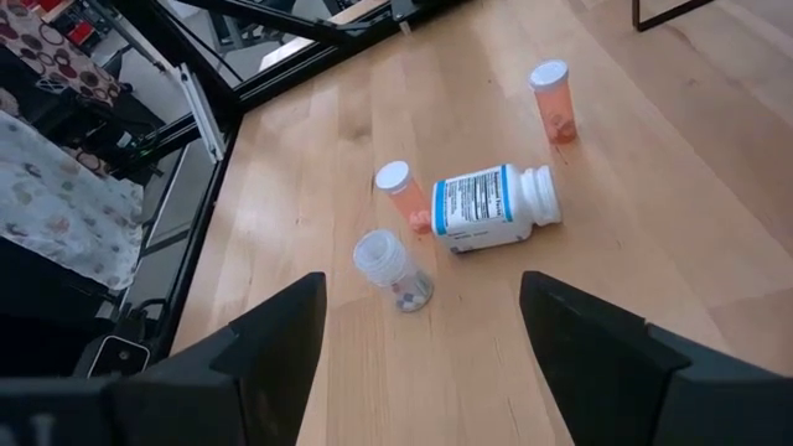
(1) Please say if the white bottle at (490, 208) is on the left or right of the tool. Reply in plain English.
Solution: Right for the white bottle at (490, 208).
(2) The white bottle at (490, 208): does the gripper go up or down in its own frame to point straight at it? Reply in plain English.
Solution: Shift down.
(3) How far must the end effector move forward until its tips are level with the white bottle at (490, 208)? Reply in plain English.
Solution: 15.5 cm from the fingertips.
